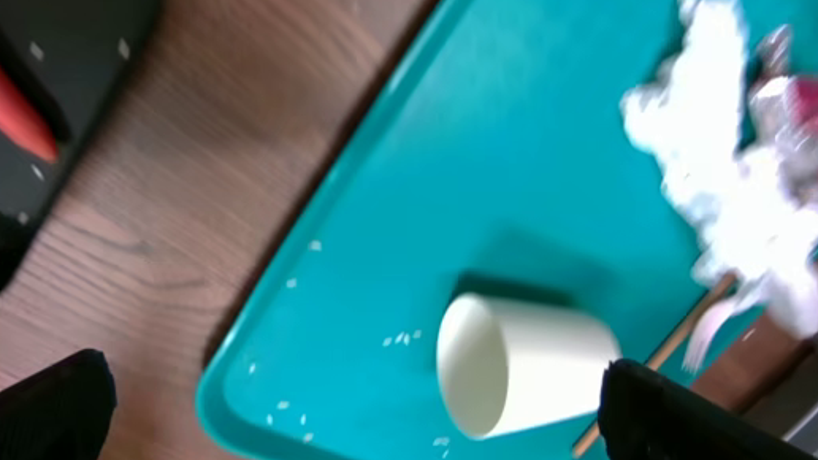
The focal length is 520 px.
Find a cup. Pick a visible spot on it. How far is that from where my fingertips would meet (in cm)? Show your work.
Where the fingertips would meet: pixel (352, 379), depth ~ 9.5 cm
Cup: pixel (527, 354), depth ~ 26.1 cm
Forward = object depth - fingertip depth = 26.1 - 9.5 = 16.6 cm
Right of the fingertips ~ 8.7 cm
Down from the fingertips ~ 4.7 cm
Straight-line distance = sqrt(forward**2 + right**2 + down**2) = sqrt(16.6**2 + 8.7**2 + 4.7**2) = 19.3 cm
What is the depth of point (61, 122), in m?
0.246
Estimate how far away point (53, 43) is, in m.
0.232
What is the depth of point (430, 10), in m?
0.253
